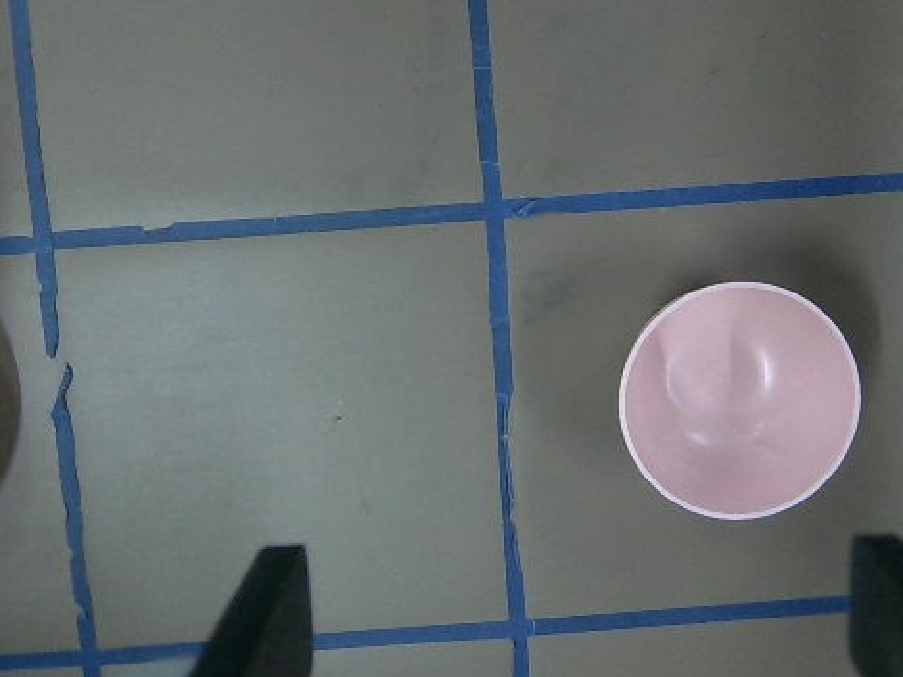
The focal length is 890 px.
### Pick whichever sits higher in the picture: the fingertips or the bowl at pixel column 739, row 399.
the bowl at pixel column 739, row 399

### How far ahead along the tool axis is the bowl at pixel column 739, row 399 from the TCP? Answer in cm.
31.6

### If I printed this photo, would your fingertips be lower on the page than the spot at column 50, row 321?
yes

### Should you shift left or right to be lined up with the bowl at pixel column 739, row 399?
right

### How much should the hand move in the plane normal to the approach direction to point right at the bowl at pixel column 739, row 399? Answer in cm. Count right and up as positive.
11.0, -6.1

